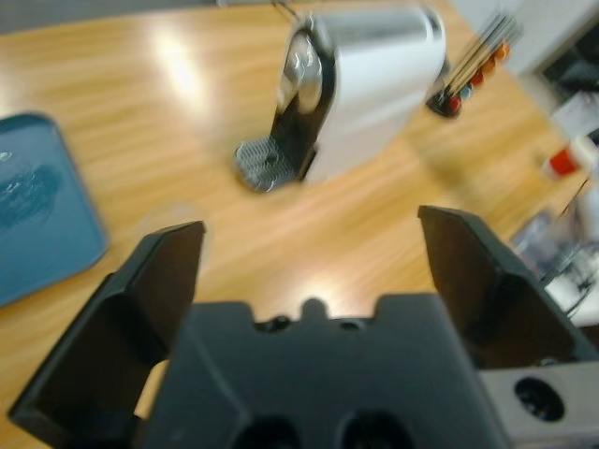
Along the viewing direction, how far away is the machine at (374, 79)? 12.5 inches
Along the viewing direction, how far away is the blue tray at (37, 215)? 13.1 inches
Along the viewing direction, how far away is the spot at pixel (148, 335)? 3.2 inches
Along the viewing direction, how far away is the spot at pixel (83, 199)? 14.0 inches
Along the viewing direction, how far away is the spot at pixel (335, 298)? 16.5 inches
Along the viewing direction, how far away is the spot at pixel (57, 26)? 16.7 inches
